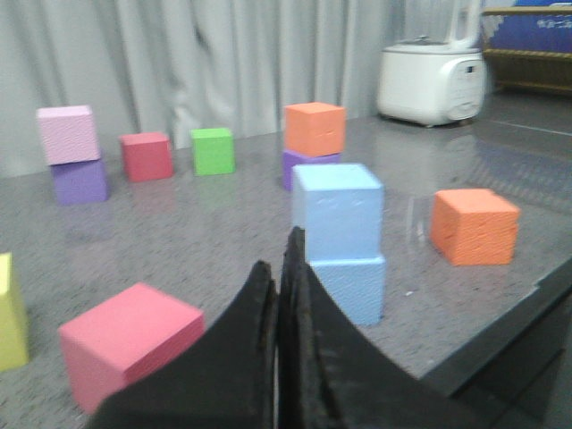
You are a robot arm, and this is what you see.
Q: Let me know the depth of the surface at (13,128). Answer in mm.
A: The camera is 671 mm from the surface at (13,128).
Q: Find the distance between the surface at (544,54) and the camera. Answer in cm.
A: The camera is 133.2 cm from the surface at (544,54).
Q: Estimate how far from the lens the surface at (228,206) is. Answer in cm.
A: The camera is 58.3 cm from the surface at (228,206).
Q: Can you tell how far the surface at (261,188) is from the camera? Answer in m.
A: That's 0.648 m.
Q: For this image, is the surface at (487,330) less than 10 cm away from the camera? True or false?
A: False
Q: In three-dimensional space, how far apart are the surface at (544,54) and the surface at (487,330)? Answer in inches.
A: Approximately 49.8 in.
